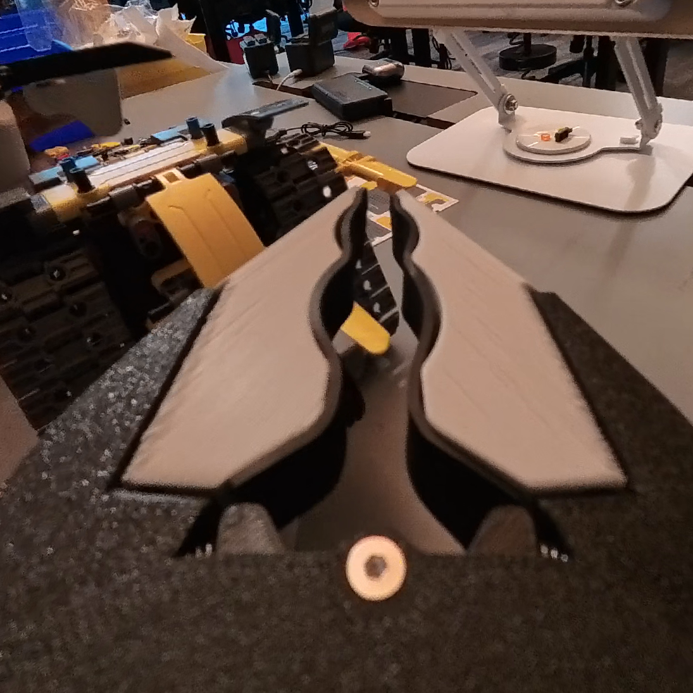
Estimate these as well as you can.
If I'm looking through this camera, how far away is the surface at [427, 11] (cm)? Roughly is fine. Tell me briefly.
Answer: Approximately 31 centimetres.
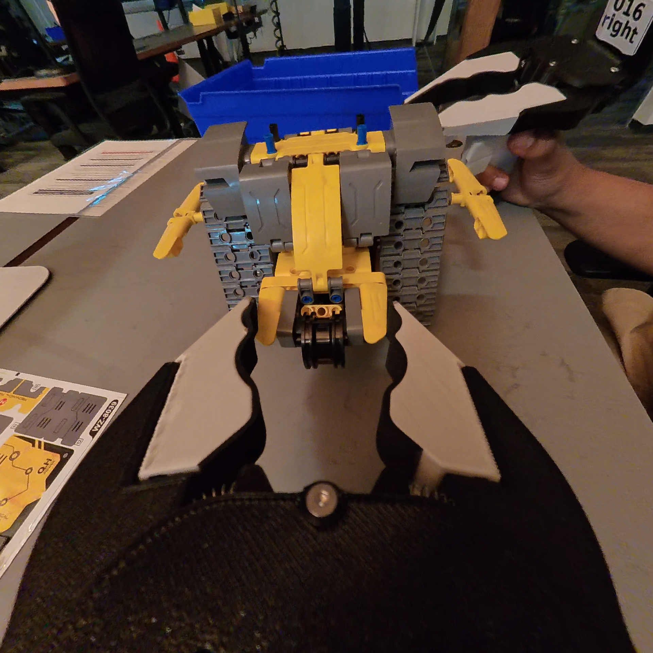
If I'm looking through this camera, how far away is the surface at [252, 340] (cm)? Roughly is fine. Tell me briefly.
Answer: Approximately 10 centimetres.
